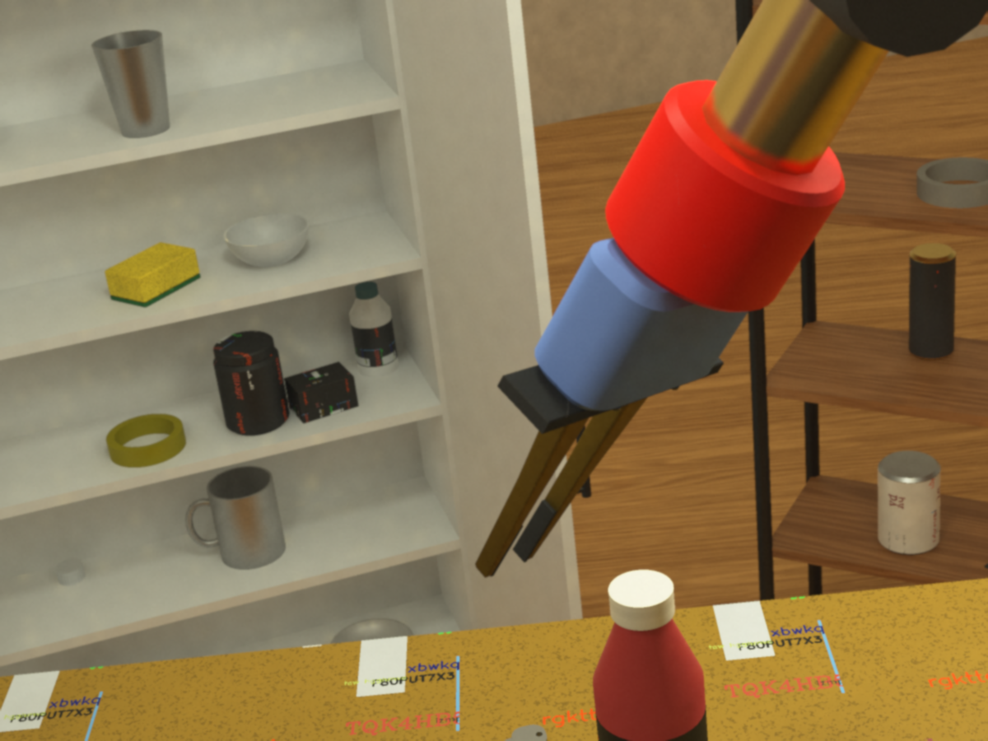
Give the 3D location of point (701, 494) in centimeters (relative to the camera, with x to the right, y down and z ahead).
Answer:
(33.5, 20.1, 264.5)

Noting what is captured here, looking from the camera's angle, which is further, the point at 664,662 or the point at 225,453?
the point at 225,453

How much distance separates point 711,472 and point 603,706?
77.10 inches

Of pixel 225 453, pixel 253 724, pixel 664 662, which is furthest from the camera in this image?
pixel 225 453

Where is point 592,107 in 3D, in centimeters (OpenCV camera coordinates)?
(26.8, -71.5, 444.0)

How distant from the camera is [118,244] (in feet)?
6.83

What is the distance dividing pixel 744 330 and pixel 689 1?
1537mm

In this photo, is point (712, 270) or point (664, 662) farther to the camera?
point (664, 662)

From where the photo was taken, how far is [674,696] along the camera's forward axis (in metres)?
0.76

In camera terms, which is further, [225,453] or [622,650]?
[225,453]

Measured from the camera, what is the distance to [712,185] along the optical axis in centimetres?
49.9

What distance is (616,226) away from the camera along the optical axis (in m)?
0.53

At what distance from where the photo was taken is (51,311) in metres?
1.98

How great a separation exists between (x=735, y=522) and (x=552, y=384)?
6.728 ft

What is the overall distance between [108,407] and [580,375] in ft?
5.63

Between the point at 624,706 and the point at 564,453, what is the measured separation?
0.711ft

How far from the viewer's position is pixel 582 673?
980 millimetres

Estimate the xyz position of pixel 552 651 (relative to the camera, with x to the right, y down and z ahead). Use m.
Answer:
(0.036, 0.173, 1.002)

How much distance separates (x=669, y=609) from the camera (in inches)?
29.59

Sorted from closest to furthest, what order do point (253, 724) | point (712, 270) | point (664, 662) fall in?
point (712, 270), point (664, 662), point (253, 724)

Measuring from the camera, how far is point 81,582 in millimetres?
2195

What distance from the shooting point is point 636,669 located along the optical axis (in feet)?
2.48

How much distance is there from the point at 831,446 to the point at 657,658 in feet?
6.70
